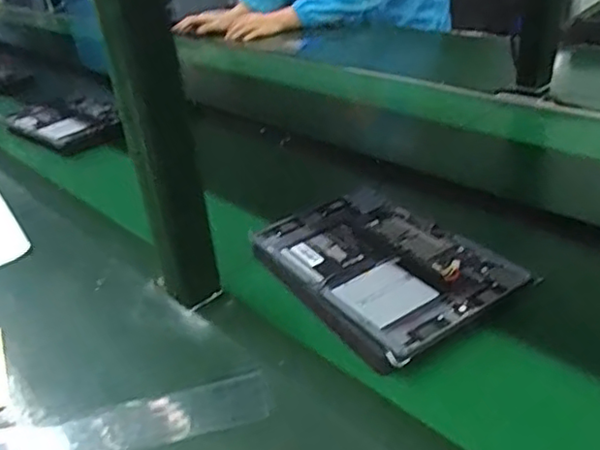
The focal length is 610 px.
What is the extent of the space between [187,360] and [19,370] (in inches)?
6.69

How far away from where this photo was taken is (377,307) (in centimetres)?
55.7

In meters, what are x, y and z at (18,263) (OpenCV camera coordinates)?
(-0.345, 0.047, 0.747)

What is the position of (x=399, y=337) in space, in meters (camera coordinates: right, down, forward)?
(0.085, 0.096, 0.520)

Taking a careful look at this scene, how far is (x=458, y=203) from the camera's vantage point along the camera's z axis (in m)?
0.785

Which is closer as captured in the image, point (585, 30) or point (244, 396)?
point (244, 396)

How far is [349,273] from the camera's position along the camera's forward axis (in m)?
0.611

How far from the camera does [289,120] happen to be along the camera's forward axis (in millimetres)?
1433

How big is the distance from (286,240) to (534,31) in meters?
0.617

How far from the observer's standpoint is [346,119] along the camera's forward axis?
1448 mm

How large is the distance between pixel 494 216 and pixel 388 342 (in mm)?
314

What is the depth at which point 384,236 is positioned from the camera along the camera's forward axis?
2.161ft

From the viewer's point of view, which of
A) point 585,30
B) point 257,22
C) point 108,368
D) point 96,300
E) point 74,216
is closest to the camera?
point 108,368

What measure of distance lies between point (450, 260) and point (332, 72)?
2.806 feet

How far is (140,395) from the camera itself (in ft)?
1.720

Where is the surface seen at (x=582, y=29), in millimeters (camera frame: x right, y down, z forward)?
(650, -450, 1402)

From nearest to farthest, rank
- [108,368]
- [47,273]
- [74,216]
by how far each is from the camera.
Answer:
[108,368] → [47,273] → [74,216]

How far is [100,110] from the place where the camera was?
1181mm

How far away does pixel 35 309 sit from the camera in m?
0.665

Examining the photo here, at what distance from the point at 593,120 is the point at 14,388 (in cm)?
92.8

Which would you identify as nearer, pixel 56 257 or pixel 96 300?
pixel 96 300

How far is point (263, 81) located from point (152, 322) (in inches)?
33.51

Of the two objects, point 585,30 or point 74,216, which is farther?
point 585,30
